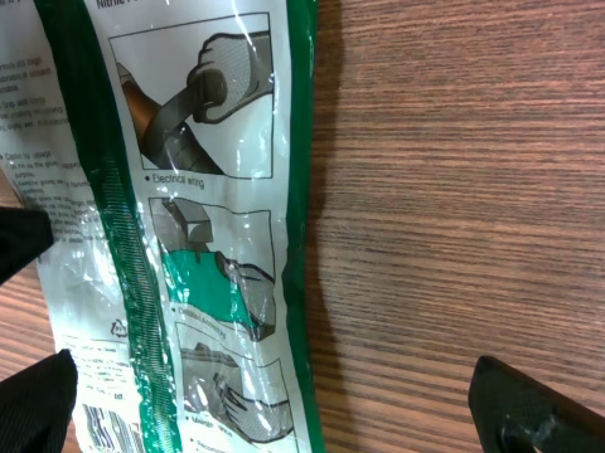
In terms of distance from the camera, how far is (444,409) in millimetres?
134

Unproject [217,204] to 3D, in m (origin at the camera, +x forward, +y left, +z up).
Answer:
(0.114, 0.024, 0.006)

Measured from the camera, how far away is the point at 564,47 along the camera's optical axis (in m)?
0.089

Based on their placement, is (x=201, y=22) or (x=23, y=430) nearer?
(x=23, y=430)

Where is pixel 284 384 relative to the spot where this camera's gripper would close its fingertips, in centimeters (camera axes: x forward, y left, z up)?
(3.8, -0.1, -1.7)

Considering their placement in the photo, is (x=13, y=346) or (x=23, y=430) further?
(x=13, y=346)

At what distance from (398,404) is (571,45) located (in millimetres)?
113

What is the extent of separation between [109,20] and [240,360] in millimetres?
107

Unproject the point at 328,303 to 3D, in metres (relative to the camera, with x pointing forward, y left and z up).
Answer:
(0.133, -0.008, -0.025)

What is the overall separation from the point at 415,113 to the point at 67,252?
136mm

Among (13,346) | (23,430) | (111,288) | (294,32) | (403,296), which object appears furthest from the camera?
(13,346)

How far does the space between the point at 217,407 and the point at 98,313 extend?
0.200 feet

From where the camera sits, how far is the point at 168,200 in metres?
0.120

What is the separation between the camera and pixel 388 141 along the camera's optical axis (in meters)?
0.108

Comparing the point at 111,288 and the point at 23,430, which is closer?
the point at 23,430

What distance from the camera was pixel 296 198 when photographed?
0.364 feet

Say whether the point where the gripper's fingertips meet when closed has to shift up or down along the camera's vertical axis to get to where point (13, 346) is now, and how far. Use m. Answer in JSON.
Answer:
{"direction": "down", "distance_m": 0.032}

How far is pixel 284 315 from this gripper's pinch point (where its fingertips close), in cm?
3.1

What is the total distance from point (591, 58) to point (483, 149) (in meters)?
0.026

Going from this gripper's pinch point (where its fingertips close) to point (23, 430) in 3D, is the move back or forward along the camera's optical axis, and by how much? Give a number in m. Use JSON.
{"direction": "back", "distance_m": 0.023}

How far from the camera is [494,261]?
111mm

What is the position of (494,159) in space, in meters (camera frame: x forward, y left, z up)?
(0.101, -0.046, 0.016)

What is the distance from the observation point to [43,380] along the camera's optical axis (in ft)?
0.256

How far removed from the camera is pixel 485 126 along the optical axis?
0.099 meters

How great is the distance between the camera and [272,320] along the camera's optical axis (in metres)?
0.124

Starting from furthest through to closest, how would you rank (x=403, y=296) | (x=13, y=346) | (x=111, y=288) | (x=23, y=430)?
(x=13, y=346) → (x=111, y=288) → (x=403, y=296) → (x=23, y=430)

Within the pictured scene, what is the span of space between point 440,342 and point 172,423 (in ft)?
0.357
